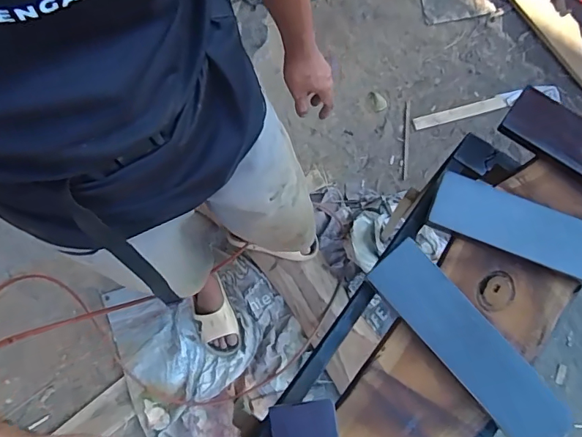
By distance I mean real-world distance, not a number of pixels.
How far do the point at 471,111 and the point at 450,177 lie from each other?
1066mm

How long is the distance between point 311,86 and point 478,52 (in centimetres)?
113.1

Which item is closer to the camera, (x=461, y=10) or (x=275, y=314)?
(x=275, y=314)

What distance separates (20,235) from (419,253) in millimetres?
1199

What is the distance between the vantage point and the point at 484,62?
1.580 m

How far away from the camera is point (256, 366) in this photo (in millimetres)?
1280

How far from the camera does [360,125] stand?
152.2cm

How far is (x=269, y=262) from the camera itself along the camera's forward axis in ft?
4.423

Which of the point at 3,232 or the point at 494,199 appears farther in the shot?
the point at 3,232

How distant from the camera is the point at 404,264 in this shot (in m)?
0.581

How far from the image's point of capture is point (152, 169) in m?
0.455

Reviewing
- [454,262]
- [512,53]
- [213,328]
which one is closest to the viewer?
[454,262]

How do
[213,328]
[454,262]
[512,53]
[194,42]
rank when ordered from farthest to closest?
[512,53] → [213,328] → [454,262] → [194,42]

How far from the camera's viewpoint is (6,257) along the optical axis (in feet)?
4.367

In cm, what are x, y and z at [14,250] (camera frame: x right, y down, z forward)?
(-77.6, 9.6, 133.3)

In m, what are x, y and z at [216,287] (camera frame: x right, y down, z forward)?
(-0.213, 0.205, 1.318)

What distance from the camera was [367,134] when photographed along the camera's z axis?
59.58 inches

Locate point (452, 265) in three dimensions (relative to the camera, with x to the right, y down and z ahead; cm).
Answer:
(21.9, 6.4, 59.4)

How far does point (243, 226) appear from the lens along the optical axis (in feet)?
2.664

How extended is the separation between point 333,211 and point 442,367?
0.894 m

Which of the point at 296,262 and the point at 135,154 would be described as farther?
the point at 296,262

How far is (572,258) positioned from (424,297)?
0.212 m

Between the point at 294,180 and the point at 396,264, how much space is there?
0.743 ft
